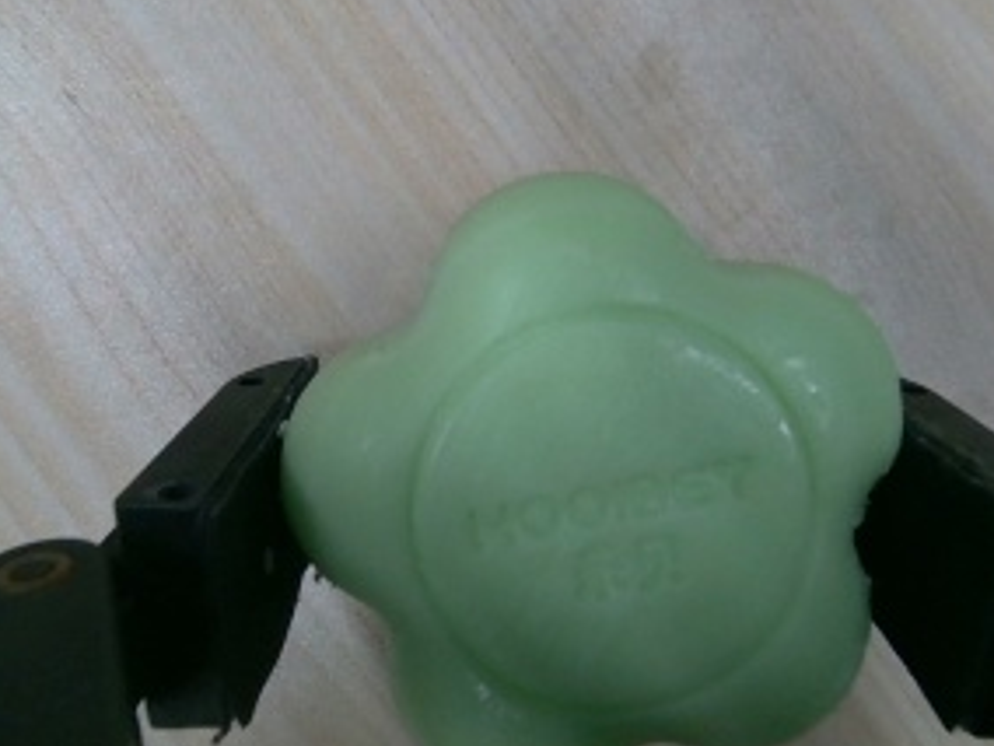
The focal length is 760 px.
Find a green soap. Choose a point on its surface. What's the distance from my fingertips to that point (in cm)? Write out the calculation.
Where the fingertips would meet: at (552, 394), depth ~ 11.2 cm
Green soap: at (589, 460), depth ~ 6.1 cm
Forward = object depth - fingertip depth = 6.1 - 11.2 = -5.1 cm
Right of the fingertips ~ -0.1 cm
Down from the fingertips ~ 0.2 cm
Straight-line distance = sqrt(forward**2 + right**2 + down**2) = sqrt((-5.1)**2 + (-0.1)**2 + 0.2**2) = 5.1 cm
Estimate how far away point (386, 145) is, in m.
0.105
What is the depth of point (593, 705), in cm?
6.3
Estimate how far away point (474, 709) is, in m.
0.066
